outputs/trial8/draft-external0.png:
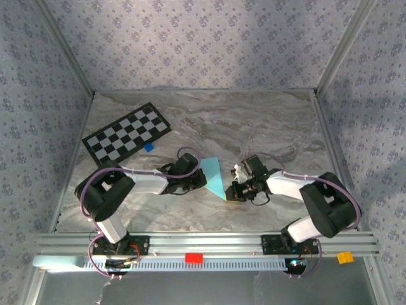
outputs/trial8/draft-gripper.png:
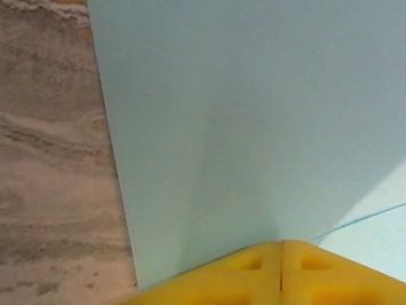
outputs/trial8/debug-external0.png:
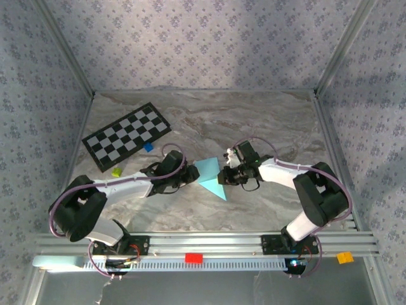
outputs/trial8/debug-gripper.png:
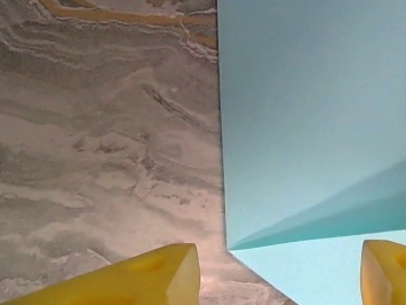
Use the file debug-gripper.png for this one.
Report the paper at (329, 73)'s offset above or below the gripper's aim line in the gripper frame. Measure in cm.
1.1 cm up
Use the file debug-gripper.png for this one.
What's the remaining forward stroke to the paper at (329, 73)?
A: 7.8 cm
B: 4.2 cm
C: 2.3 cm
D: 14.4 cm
A
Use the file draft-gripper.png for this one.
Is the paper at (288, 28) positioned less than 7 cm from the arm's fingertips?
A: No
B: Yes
B
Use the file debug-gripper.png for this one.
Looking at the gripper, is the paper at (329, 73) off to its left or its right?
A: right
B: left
A
